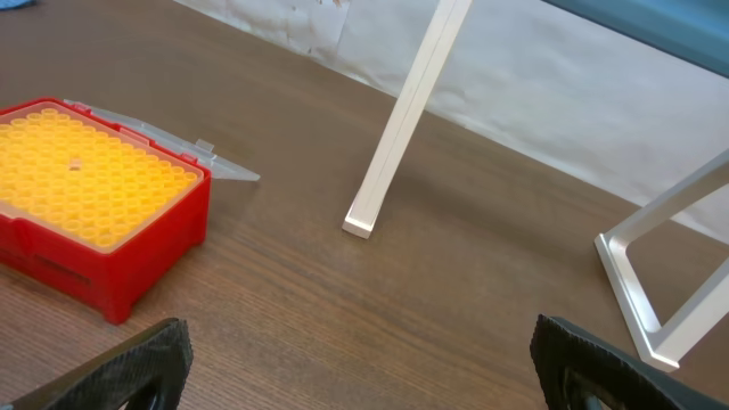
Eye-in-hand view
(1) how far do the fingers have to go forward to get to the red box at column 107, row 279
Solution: Around 7.0 centimeters to go.
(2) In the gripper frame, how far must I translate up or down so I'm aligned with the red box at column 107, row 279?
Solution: Move 4.6 centimeters down.
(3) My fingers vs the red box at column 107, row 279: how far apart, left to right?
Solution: Close to 12.9 centimeters to the left.
